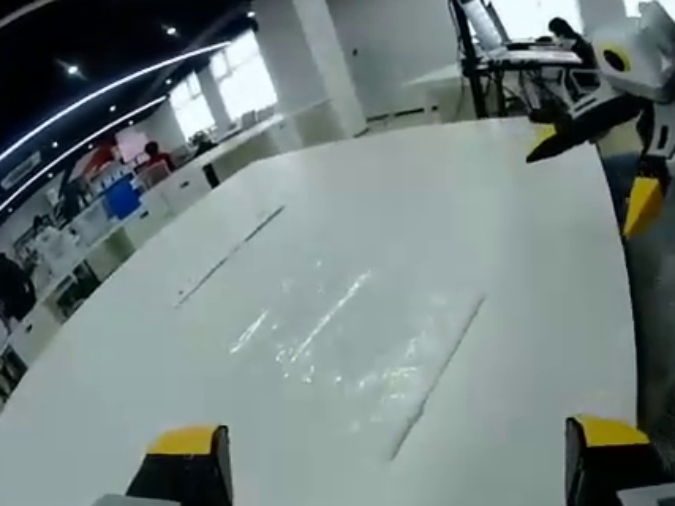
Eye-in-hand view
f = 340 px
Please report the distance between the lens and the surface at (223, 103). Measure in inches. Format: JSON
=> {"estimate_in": 214.1}
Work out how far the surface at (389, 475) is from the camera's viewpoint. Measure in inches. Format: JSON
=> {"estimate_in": 7.1}
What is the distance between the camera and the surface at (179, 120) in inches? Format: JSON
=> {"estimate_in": 222.1}
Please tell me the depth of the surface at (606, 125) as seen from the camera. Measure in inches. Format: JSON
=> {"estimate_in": 9.0}
